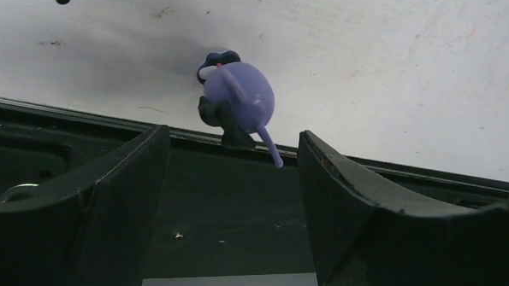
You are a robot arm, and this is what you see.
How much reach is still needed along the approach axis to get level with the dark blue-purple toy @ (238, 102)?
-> 1.0 centimeters.
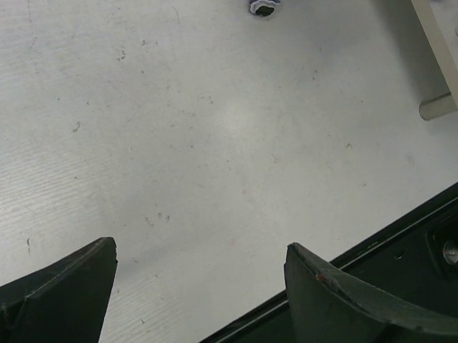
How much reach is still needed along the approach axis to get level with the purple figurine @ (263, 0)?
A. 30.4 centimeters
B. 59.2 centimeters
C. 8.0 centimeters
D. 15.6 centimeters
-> A
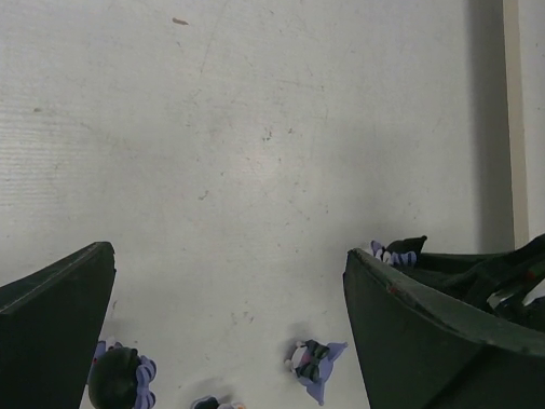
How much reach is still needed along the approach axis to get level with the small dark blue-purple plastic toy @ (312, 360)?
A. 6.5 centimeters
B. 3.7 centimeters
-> B
